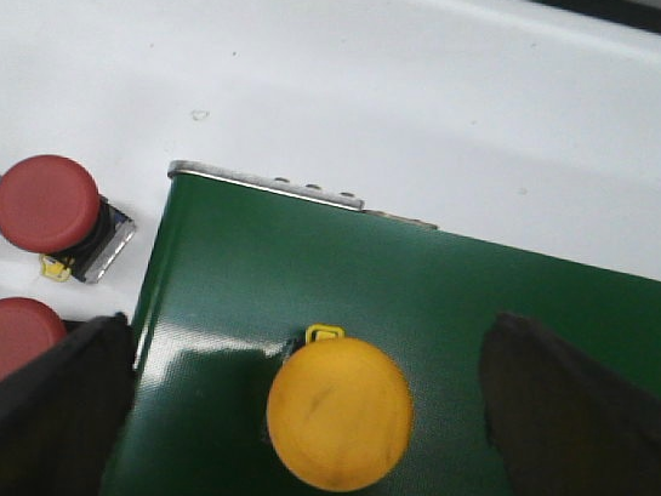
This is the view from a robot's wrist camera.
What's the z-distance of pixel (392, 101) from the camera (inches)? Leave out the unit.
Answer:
13
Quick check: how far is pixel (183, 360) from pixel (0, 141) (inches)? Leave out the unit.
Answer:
6
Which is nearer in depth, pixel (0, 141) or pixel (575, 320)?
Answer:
pixel (575, 320)
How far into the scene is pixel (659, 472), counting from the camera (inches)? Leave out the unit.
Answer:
3
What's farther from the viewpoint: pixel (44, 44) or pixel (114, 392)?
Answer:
pixel (44, 44)
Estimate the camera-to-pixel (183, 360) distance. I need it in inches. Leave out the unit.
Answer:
9
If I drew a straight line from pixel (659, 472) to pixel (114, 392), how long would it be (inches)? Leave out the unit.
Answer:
3
